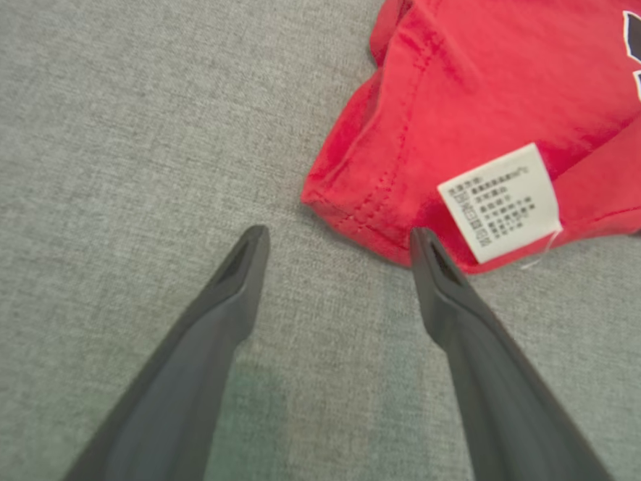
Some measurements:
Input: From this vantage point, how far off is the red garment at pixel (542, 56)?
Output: ~17.0 cm
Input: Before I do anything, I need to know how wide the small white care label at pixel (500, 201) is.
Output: ~2.6 cm
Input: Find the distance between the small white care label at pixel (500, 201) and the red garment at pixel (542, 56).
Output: ~12.1 cm
